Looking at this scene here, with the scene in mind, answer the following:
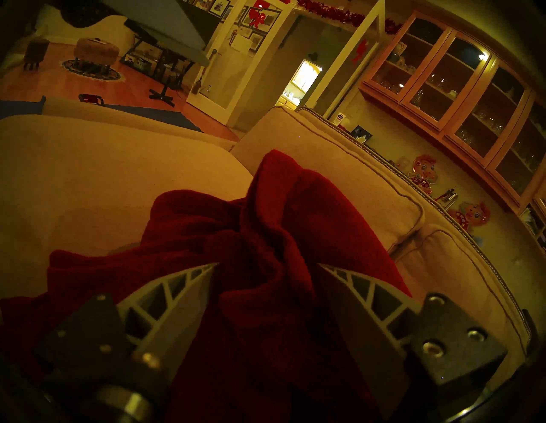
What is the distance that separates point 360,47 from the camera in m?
1.666

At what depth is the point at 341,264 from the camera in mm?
112

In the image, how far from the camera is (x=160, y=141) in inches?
18.52

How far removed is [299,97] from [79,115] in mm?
3590

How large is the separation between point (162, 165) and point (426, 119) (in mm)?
1932

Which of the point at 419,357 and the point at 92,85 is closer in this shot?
the point at 419,357

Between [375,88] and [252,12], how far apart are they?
2483mm

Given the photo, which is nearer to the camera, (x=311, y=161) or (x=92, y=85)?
(x=311, y=161)

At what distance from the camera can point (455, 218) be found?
5.182ft

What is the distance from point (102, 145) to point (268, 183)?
0.374 metres

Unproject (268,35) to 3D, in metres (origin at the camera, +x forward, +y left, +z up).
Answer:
(2.704, 0.007, 2.535)

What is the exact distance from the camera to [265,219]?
128 mm

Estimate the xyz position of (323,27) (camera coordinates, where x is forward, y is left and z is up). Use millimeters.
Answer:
(2672, -805, 2697)

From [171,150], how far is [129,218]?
0.256m

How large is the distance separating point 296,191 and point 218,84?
379.7cm

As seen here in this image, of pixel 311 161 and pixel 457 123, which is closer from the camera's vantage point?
pixel 311 161

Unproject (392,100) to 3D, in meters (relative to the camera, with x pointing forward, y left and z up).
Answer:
(1.626, -1.059, 0.940)

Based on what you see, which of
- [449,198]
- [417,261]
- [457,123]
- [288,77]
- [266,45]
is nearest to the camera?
[417,261]

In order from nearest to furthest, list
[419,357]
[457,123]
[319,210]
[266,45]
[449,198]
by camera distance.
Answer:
[419,357] → [319,210] → [457,123] → [449,198] → [266,45]

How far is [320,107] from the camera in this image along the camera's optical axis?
204.8 cm

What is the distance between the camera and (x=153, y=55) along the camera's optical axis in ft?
11.066

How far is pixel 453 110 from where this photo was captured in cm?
132.4

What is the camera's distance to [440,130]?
55.69 inches
